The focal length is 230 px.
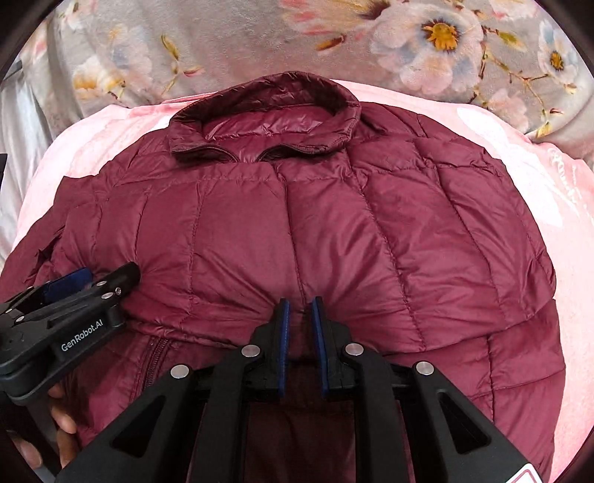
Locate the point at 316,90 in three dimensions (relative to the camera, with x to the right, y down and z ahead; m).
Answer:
(0.021, -0.187, 0.224)

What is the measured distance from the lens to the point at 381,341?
0.321ft

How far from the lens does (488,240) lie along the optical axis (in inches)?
4.53

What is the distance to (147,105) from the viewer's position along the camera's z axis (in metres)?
0.373

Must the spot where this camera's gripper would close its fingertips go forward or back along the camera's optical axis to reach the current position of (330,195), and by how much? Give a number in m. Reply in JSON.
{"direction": "forward", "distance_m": 0.026}

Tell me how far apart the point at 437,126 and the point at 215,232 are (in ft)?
0.820

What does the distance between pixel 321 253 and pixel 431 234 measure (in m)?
0.070

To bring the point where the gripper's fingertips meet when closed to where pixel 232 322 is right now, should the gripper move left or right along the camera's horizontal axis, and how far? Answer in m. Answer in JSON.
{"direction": "left", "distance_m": 0.035}

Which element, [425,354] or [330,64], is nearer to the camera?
[425,354]

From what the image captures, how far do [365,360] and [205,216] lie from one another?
13.7cm

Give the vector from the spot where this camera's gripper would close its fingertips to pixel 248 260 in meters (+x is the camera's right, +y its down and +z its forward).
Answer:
(-0.030, -0.030, 0.002)

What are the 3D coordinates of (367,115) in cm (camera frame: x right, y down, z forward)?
(7.5, -14.3, 21.0)

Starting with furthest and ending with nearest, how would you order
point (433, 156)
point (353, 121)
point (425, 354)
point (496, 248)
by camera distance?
point (353, 121) → point (433, 156) → point (496, 248) → point (425, 354)

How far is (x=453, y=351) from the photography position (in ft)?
0.287

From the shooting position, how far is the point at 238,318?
11.3 cm

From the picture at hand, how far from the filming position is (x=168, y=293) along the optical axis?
0.122 meters

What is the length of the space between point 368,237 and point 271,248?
57mm

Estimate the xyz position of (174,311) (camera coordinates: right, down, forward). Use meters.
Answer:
(-0.072, 0.036, 0.116)

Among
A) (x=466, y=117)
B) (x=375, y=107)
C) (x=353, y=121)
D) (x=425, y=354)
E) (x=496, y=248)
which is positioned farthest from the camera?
(x=466, y=117)

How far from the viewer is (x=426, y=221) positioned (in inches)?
5.09

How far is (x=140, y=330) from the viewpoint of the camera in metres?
0.109

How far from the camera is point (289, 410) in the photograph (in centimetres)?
8.7

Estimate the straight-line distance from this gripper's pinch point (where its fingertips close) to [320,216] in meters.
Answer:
0.061

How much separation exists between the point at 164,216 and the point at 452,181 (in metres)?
0.225

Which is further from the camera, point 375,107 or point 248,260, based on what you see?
point 375,107

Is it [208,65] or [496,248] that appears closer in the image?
[496,248]

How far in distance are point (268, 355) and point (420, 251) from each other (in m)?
0.099
